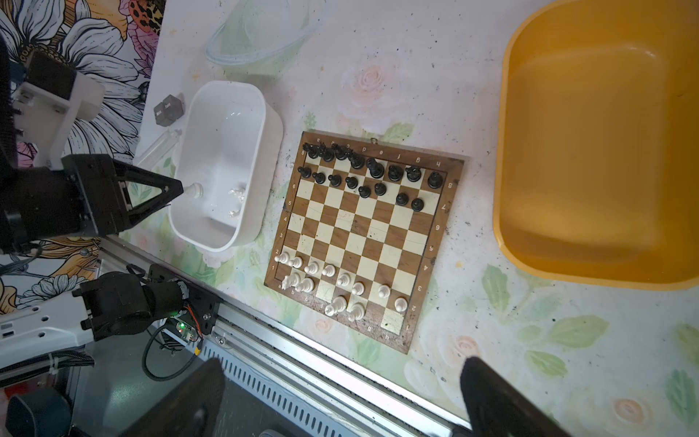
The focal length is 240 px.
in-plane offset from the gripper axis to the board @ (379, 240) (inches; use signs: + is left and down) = (-2, 3)
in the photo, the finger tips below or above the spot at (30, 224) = below
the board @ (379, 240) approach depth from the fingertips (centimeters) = 23
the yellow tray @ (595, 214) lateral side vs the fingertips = right
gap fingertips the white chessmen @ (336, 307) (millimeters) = 232
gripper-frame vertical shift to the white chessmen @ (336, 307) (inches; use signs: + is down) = 6
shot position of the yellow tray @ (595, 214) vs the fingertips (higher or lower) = higher
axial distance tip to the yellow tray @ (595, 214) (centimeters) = 18
